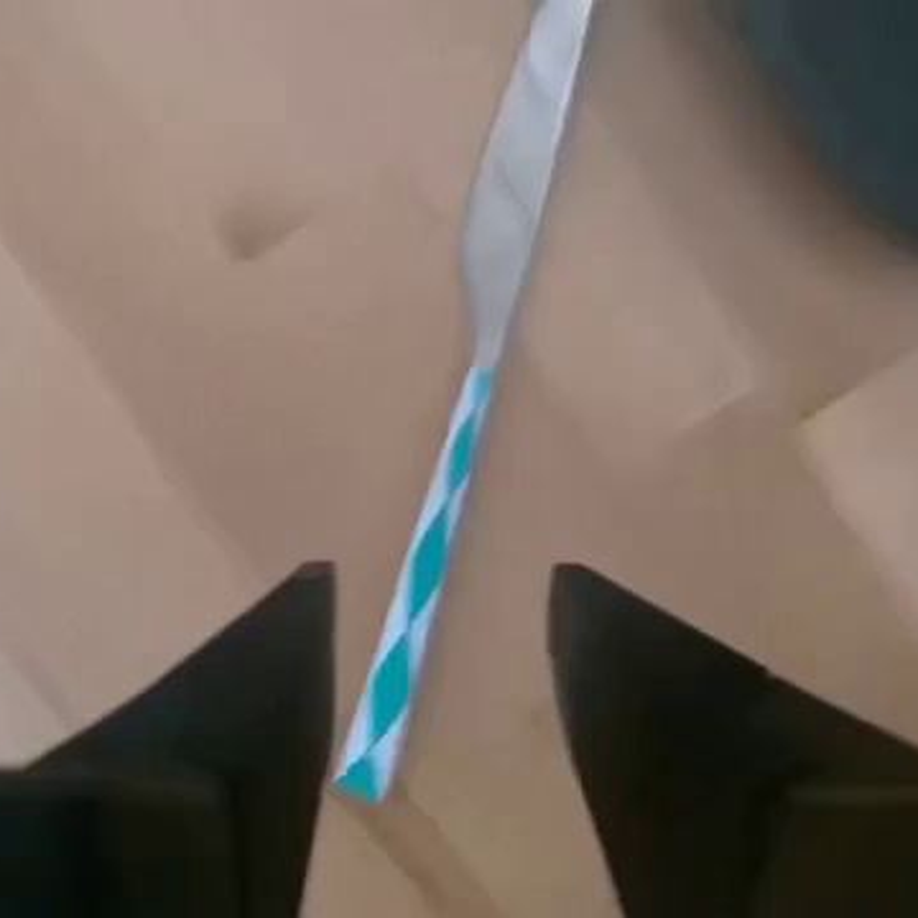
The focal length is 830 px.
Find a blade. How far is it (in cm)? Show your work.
Pixel: (524, 144)
Edge pixels: (481, 168), (548, 185)
Apparent size = sqrt((548 - 481)^2 + (185 - 168)^2) = 69 px
True size: about 1.7 cm
Distance = focal length * true size / apparent size = 830 * 1.7 / 69 = 20.4 cm
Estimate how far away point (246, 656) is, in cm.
7.5
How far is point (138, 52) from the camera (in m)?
0.202
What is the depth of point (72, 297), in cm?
21.2
